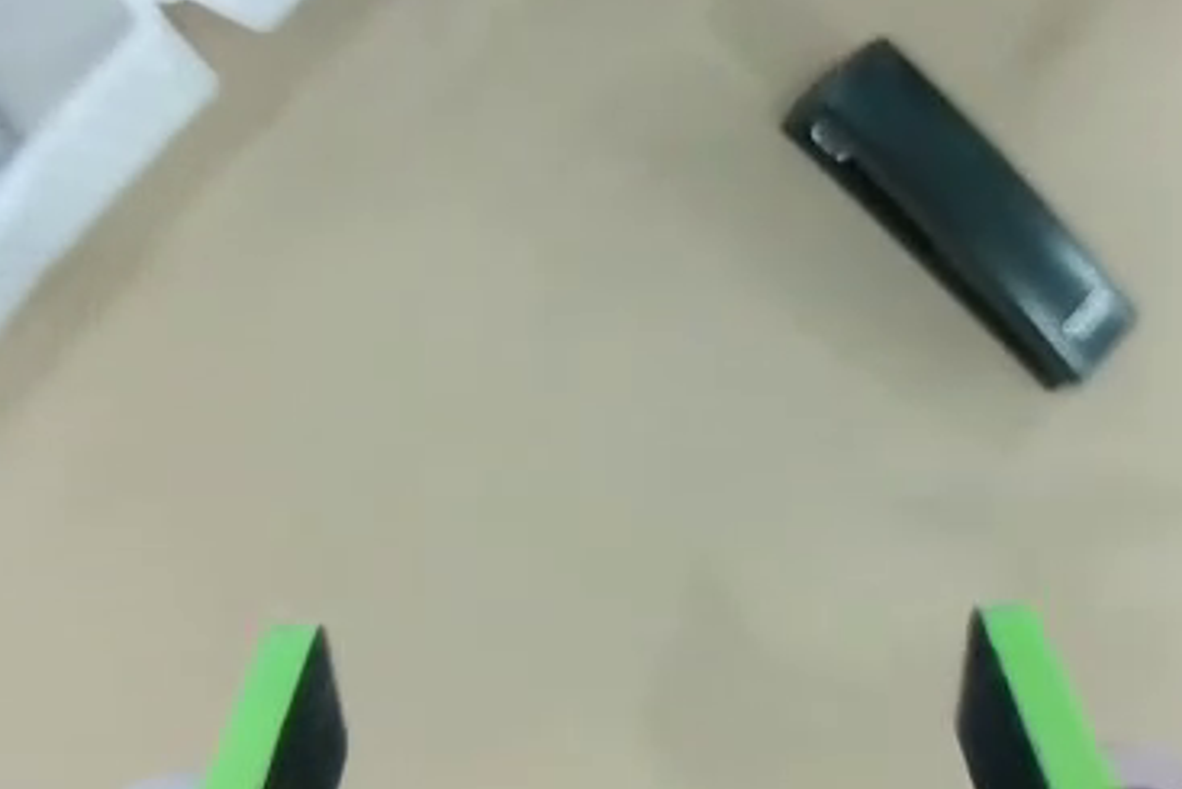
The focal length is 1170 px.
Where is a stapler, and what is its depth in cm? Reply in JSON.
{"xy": [954, 210], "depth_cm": 30.9}
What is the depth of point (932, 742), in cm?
34.3
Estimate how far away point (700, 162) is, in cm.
36.3
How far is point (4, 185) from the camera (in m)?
0.307
